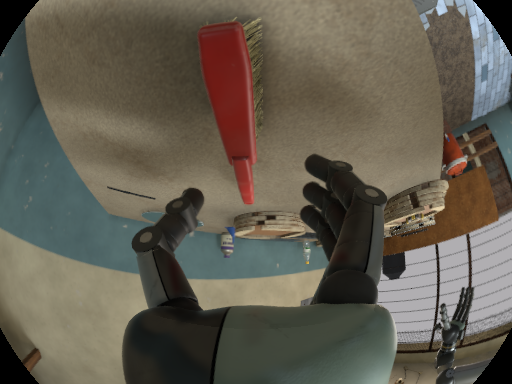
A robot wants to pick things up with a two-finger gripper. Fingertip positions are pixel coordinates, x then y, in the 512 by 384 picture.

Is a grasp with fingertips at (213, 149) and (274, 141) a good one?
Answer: Yes

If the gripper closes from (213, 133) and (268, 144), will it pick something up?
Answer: Yes

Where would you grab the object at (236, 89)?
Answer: [[218, 139], [265, 137]]

